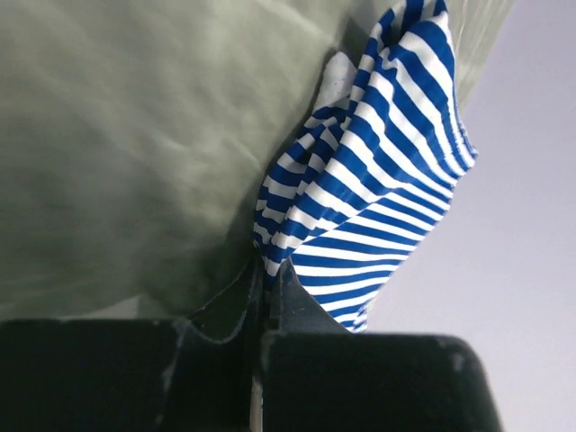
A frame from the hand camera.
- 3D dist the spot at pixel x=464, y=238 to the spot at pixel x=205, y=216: 0.330 metres
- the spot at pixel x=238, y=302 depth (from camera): 0.091 metres
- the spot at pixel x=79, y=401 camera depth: 0.030 metres
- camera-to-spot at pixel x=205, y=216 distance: 0.111 metres
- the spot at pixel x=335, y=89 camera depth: 0.118 metres
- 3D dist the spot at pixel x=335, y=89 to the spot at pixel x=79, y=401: 0.112 metres
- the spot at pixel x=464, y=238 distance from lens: 0.364 metres
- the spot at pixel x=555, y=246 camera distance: 0.310 metres
